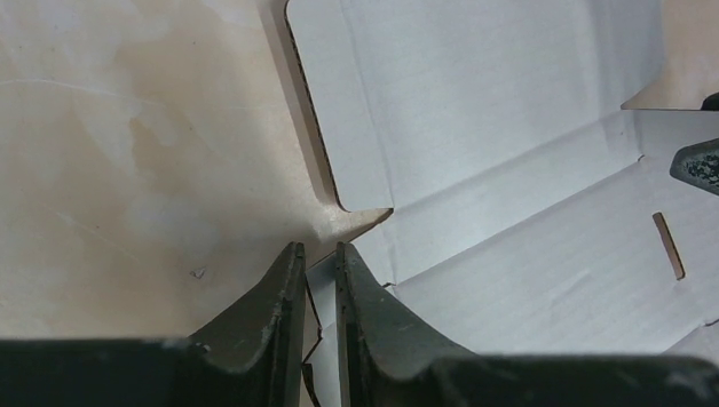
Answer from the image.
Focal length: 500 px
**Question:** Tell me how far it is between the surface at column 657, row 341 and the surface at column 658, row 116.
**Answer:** approx 97 mm

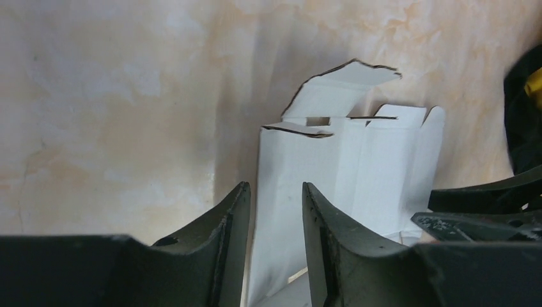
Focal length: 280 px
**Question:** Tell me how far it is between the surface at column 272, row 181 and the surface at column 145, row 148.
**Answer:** approx 82 mm

